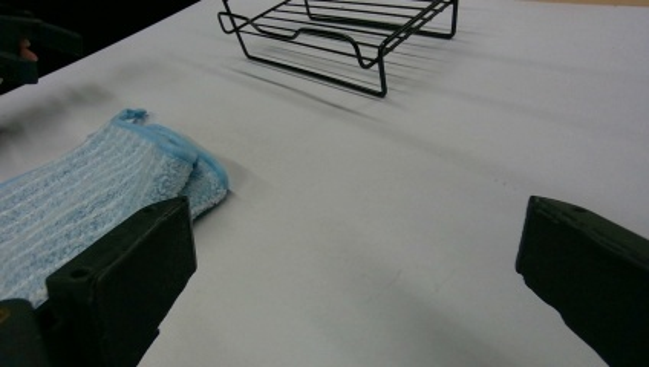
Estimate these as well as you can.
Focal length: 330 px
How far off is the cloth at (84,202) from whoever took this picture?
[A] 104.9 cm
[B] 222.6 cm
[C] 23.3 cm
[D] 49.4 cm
C
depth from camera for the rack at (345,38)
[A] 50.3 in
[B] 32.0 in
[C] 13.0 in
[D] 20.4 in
C
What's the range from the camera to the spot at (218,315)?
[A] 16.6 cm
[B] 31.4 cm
A
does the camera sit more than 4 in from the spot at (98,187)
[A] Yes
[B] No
A
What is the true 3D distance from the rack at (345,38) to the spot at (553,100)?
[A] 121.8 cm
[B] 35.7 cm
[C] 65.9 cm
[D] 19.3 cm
D
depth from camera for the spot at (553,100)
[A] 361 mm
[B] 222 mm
B
